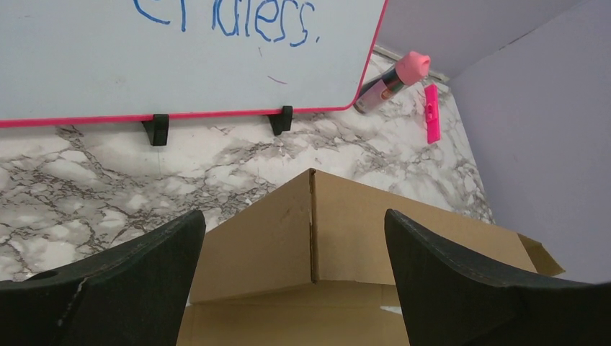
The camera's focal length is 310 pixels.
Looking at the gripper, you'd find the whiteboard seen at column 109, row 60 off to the left in this shot.
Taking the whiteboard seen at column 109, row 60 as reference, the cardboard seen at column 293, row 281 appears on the right side in the photo.
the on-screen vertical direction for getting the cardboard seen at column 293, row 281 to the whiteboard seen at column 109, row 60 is up
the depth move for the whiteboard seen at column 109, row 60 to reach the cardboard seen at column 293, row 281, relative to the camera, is closer
